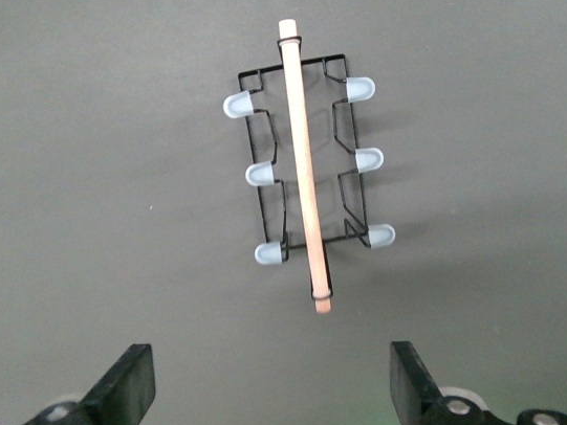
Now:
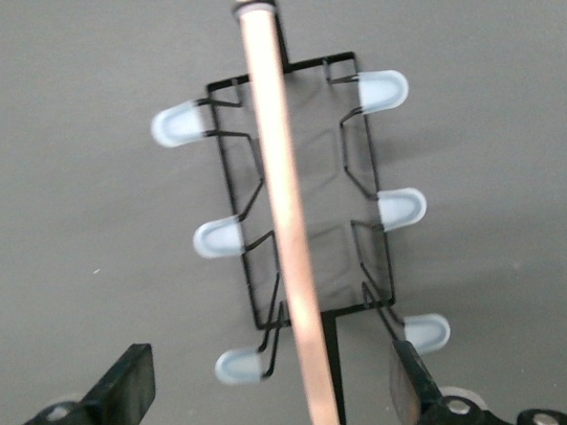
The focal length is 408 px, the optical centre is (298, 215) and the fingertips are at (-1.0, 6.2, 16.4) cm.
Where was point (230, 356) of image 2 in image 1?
[262, 247]
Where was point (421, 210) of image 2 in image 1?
[380, 161]
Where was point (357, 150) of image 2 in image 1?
[344, 124]
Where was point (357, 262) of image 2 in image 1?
[341, 204]
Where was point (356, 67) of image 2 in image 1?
[345, 65]
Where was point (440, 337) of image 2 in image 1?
[389, 238]
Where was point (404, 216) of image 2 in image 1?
[370, 163]
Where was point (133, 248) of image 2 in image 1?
[180, 191]
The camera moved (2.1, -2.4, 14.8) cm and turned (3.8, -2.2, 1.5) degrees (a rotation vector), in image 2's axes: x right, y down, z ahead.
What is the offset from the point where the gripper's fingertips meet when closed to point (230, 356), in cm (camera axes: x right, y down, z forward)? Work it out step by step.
Match in image 1: (262, 247)
Lens distortion: small
Corrected for the turn = (262, 247) rotated by (-3.8, 2.2, -1.5) degrees = (279, 275)
Parallax in y = 275 - 356 = -81 px
Pixels from centre = 275 - 215 = 60 px
Depth = (focal length × move down - pixels from centre × move ahead) / parallax = (408 × (-2.4) - 60 × 14.8) / (-81) = (-979.2 - 888) / (-81) = -1867.2 / (-81) = 23.1 cm
Right of the camera = (x - centre x) × depth / focal length = (230 - 298) × 23.1 / 408 = -3.9 cm
Down from the camera = (y - centre y) × depth / focal length = (356 - 215) × 23.1 / 408 = 8.0 cm
From the fingertips = (right, down, depth) - fingertips = (-3.9, 8.0, 23.1) - (-1.0, 6.2, 16.4) = (-2.9, 1.8, 6.7) cm
Between the fingers? no
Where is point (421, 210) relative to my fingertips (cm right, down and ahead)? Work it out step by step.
Match in image 1: (380, 161)
Lens distortion: small, but the parallax is too slight for a reliable depth
Estimated depth ≈ 21.6 cm
Right of the camera = (x - centre x) × depth / focal length = (421 - 298) × 21.6 / 408 = 6.5 cm
Down from the camera = (y - centre y) × depth / focal length = (210 - 215) × 21.6 / 408 = -0.3 cm
From the fingertips = (right, down, depth) - fingertips = (6.5, -0.3, 21.6) - (-1.0, 6.2, 16.4) = (7.5, -6.5, 5.2) cm
Between the fingers? no
